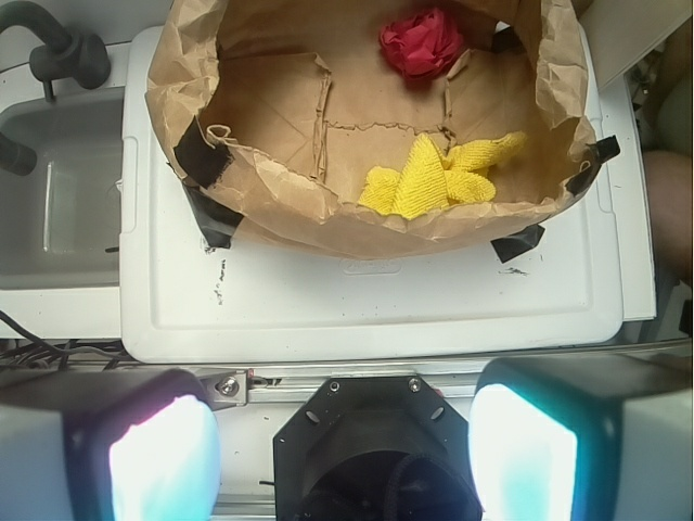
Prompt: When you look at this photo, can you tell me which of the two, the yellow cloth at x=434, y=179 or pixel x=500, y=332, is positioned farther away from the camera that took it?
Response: Pixel x=500, y=332.

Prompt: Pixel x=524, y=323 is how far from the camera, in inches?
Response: 10.8in.

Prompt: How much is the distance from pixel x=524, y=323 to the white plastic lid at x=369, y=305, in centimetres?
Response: About 12.2cm, straight-line.

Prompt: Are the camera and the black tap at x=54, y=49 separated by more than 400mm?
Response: no

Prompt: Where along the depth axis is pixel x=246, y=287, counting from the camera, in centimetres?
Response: Approximately 28.4cm.

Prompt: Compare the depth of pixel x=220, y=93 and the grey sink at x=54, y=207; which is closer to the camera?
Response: It's pixel x=220, y=93.

